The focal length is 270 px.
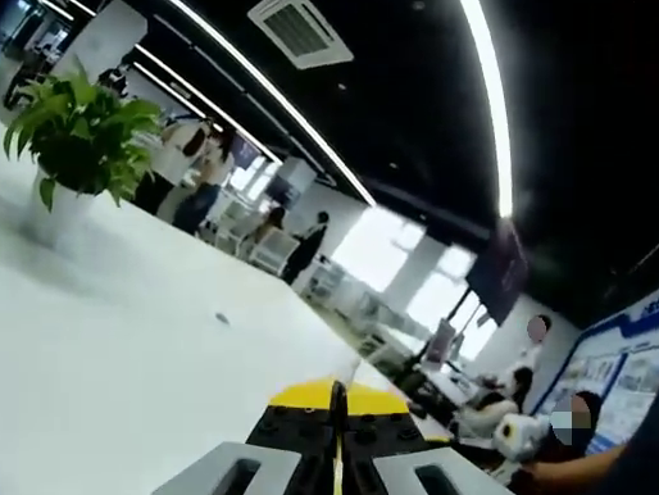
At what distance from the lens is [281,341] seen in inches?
28.97

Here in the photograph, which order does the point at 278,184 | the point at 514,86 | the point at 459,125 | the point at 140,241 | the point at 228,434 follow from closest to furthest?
the point at 228,434 < the point at 140,241 < the point at 514,86 < the point at 459,125 < the point at 278,184

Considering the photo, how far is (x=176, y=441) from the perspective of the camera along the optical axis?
0.735 ft

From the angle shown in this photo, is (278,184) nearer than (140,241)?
No

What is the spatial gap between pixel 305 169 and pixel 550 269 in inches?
206.21

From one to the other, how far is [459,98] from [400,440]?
8.770 feet

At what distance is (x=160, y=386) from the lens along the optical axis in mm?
291

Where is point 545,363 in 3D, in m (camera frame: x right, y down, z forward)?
(3.182, 1.709, 2.780)

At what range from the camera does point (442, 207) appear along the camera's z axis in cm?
411.1

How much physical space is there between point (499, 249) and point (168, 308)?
1.158 m

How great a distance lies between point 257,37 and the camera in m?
2.661

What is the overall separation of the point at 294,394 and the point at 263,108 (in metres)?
5.662

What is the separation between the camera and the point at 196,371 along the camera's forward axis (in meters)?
0.382

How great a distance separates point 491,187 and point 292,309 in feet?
9.644

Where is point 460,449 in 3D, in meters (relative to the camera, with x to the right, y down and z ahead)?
(0.215, 0.336, 0.317)

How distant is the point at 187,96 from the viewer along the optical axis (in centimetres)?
463.6

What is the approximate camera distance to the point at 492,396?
63.83 inches

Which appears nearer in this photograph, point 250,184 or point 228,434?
point 228,434

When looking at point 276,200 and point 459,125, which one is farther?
point 276,200

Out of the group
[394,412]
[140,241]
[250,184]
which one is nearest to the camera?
[394,412]

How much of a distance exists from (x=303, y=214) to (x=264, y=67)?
3.662m

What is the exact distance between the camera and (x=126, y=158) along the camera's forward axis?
1.215ft

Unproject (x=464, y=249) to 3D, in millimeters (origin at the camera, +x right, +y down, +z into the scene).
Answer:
(2452, 28, 4497)
